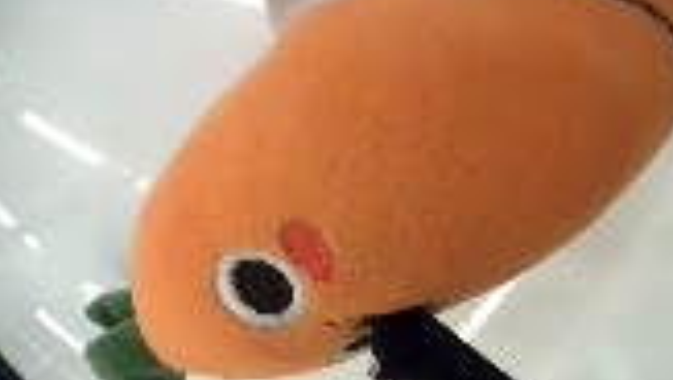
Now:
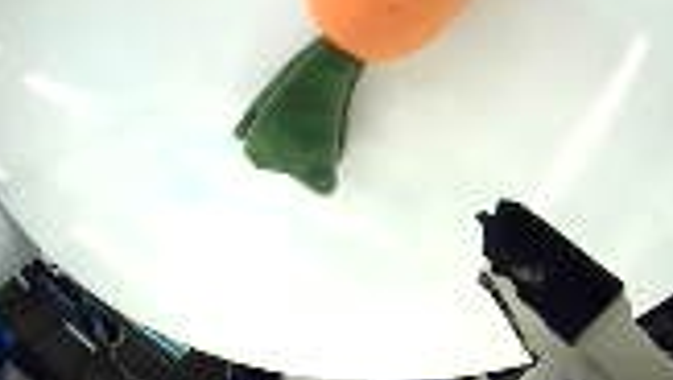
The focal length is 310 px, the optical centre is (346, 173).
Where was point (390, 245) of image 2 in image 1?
out of view
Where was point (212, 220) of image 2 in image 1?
hidden
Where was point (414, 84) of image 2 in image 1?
hidden
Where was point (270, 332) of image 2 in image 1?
out of view
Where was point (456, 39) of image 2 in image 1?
hidden
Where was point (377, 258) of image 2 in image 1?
out of view
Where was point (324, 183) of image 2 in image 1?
out of view
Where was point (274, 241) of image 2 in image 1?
out of view
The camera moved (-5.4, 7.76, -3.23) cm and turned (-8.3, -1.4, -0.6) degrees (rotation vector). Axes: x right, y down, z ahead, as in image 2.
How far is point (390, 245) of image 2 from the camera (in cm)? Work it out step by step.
Same point in image 1: out of view, so can't triangulate
Estimated depth ≈ 18.5 cm
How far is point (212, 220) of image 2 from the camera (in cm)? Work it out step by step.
Same point in image 1: hidden, so can't triangulate
Estimated depth ≈ 19.4 cm
